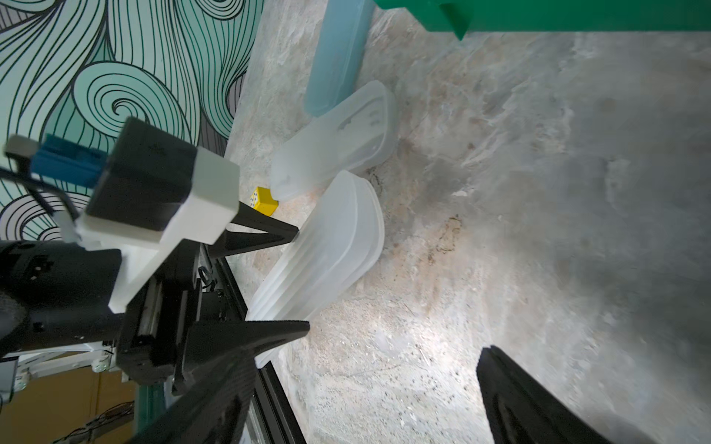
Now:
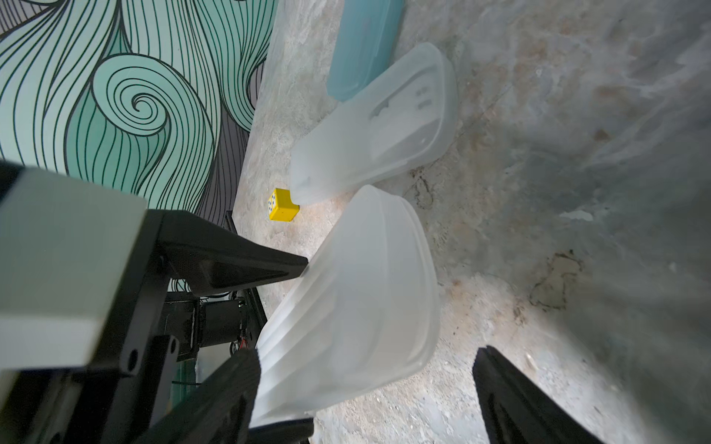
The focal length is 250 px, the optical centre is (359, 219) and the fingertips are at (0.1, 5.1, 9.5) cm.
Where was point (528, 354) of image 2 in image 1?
[435, 282]
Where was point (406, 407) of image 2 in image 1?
[363, 341]
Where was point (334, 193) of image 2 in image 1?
[309, 189]
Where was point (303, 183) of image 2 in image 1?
[283, 181]
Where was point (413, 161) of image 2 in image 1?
[368, 161]
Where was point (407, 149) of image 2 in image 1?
[363, 153]
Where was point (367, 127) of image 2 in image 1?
[335, 137]
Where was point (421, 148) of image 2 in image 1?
[372, 152]
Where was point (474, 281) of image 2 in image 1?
[406, 242]
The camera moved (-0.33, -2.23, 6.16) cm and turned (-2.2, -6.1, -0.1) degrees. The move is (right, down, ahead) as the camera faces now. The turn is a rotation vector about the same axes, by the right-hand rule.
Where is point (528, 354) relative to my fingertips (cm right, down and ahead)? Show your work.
Match in image 1: (435, 282)
Lens distortion: small
With the camera's turn undone = (435, 282) rotated by (2.2, 6.1, 0.1) degrees = (464, 274)
Parallax in y = 274 - 354 = -80 px
Pixels from centre = 274 - 219 = 55 px
Depth = (focal length × move down - pixels from centre × move ahead) / parallax = (250 × (-2.23) - 55 × 6.16) / (-80) = (-557.5 - 338.8) / (-80) = -896.3 / (-80) = 11.2 cm
Right of the camera ≈ 7.6 cm
Down from the camera ≈ 5.7 cm
Offset = (right, down, depth) - fingertips = (7.6, 5.7, 11.2) - (0.1, 5.1, 9.5) = (7.5, 0.6, 1.7) cm
Is that point where the fingertips would close? no
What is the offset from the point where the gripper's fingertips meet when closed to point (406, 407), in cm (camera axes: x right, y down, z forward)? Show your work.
Match in image 1: (363, 341)
Lens distortion: small
With the camera's turn undone = (363, 341) rotated by (2.2, 6.1, 0.1) degrees = (389, 330)
Parallax in y = 330 - 407 = -77 px
Pixels from centre = 330 - 219 = 111 px
Depth = (focal length × move down - pixels from centre × move ahead) / parallax = (250 × (-2.23) - 111 × 6.16) / (-77) = (-557.5 - 683.76) / (-77) = -1241.26 / (-77) = 16.1 cm
Right of the camera ≈ 3.0 cm
Down from the camera ≈ 11.4 cm
Offset = (right, down, depth) - fingertips = (3.0, 11.4, 16.1) - (0.1, 5.1, 9.5) = (2.9, 6.3, 6.6) cm
Is that point where the fingertips would close? no
